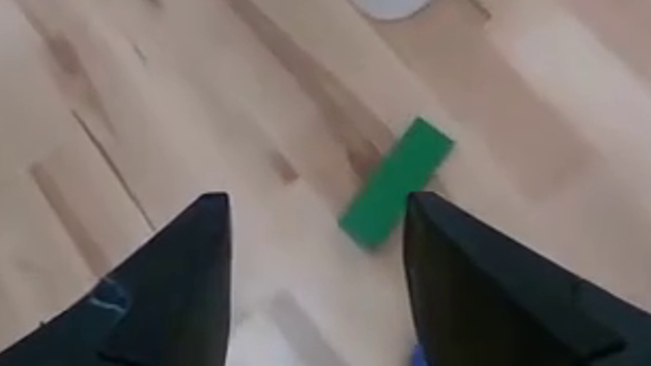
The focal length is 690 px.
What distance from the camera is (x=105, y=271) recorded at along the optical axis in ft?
1.322

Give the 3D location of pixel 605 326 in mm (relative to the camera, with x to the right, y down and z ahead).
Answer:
(26, 13, 70)

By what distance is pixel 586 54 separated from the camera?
39.3 centimetres

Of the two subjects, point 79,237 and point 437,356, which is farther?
point 79,237

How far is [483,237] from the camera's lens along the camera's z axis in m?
0.091

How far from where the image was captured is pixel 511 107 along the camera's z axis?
15.50 inches

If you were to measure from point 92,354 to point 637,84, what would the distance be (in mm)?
385

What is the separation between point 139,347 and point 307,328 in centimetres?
33.1

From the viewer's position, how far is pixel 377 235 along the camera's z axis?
0.376m

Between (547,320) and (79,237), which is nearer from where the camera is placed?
(547,320)

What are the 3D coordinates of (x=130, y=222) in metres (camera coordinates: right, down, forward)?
(-0.116, 0.023, 0.406)

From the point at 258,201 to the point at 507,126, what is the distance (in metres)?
0.145

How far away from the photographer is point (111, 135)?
0.416m

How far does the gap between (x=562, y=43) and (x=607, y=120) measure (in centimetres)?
4.9

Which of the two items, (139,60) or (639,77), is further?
(139,60)

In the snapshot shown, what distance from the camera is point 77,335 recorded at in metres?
0.064

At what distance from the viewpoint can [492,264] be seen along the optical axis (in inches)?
3.26
